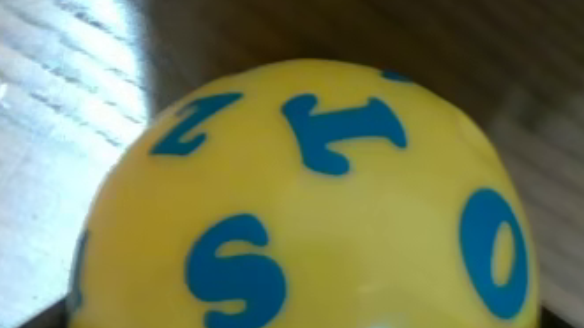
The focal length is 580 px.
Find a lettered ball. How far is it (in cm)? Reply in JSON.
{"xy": [304, 300], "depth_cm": 6.1}
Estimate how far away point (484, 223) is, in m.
0.070
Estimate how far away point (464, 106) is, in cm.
10.8
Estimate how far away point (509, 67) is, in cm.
10.3
